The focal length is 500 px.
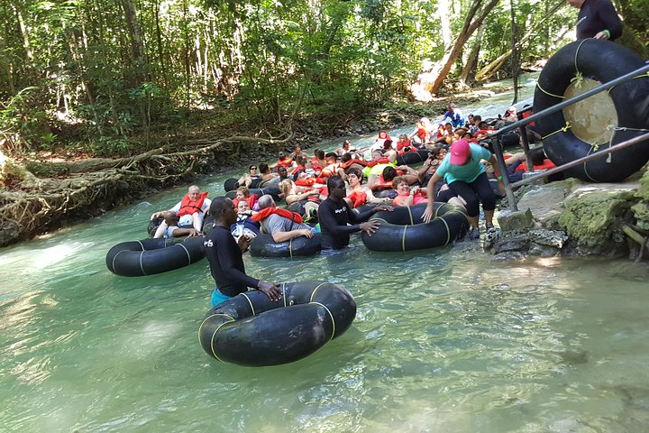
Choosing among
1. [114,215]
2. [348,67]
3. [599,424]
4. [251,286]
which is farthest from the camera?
[348,67]

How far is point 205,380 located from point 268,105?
53.6ft

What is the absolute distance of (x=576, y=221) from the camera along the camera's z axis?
492 cm

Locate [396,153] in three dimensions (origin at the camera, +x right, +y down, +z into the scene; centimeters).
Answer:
(172, -150, 1196)

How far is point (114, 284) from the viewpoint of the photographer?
7.50 metres

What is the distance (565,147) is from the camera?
5625 mm

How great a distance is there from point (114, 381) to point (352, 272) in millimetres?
2998

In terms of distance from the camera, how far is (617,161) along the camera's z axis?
5.07 m

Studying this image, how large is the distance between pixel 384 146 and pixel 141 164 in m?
7.09

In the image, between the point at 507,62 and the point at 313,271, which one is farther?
the point at 507,62

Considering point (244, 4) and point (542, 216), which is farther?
point (244, 4)

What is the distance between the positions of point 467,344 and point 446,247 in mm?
2501

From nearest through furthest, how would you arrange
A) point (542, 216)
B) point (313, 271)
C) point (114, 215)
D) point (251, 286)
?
point (251, 286), point (542, 216), point (313, 271), point (114, 215)

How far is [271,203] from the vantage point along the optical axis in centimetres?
792

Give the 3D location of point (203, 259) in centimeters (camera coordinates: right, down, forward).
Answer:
(-193, 68, 792)

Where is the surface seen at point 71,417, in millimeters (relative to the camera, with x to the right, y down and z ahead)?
(-2008, 1593, 3961)

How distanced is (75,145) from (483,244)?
13.6 m

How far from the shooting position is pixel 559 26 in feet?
118

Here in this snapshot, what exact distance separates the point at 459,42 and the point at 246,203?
56.2 feet

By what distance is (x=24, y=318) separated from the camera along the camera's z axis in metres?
6.57

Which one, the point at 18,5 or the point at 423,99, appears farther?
the point at 423,99

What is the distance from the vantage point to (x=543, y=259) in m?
5.09

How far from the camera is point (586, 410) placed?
2.86 metres
